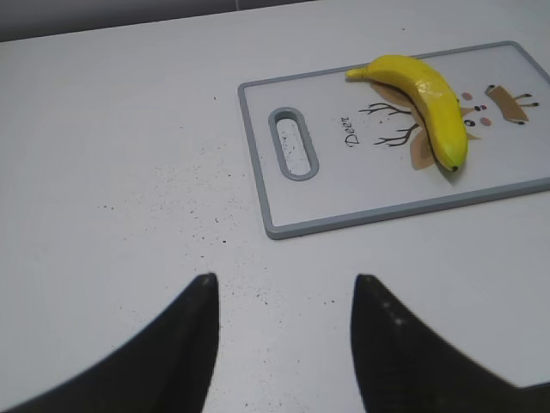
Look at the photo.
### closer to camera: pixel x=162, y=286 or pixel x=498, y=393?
pixel x=498, y=393

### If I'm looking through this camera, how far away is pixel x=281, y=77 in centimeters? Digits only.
52.1

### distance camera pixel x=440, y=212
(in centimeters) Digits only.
39.9

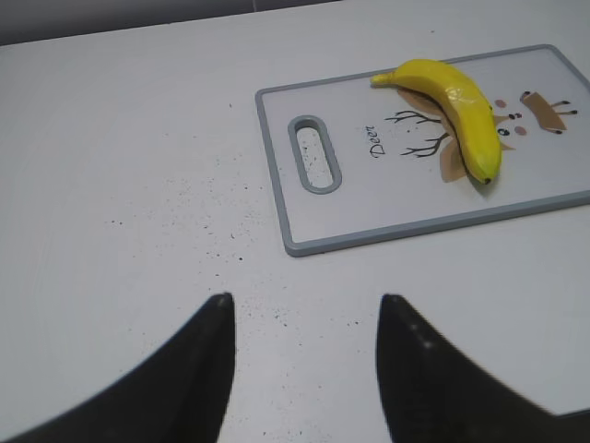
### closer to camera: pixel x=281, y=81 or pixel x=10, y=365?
pixel x=10, y=365

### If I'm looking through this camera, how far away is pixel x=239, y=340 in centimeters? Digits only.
34.9

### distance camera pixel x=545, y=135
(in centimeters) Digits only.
45.2

